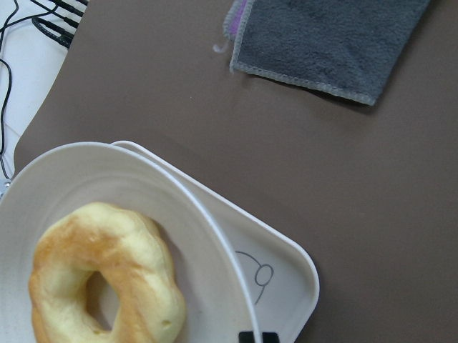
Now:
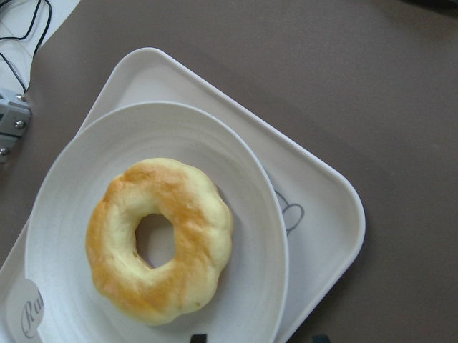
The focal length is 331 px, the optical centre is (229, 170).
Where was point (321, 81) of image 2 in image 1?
[274, 163]
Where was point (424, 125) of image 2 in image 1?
[349, 198]
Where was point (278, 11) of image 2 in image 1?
[236, 103]
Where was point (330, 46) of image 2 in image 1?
[279, 134]
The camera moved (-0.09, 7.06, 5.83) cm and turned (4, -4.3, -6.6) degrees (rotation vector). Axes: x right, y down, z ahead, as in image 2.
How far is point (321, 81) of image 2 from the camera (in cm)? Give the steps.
Same point in image 1: (274, 163)
Lens distortion: small
Corrected for the turn = (274, 163) rotated by (-4, 4.3, 6.6) degrees = (299, 193)
Disparity in y = 193 - 81 = 112 px
Pixels from centre = 193 - 170 = 23 px
Depth = (focal length * move down - pixels from centre * move ahead) / disparity = (331 * 7.06 - 23 * 5.83) / 112 = (2336.86 - 134.09) / 112 = 2202.77 / 112 = 19.7 cm
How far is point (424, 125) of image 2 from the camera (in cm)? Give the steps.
Same point in image 1: (349, 198)
Lens distortion: small
Corrected for the turn = (349, 198) rotated by (-4, 4.3, 6.6) degrees = (374, 238)
Disparity in y = 238 - 125 = 113 px
Pixels from centre = 238 - 170 = 68 px
Depth = (focal length * move down - pixels from centre * move ahead) / disparity = (331 * 7.06 - 68 * 5.83) / 113 = (2336.86 - 396.44) / 113 = 1940.42 / 113 = 17.2 cm
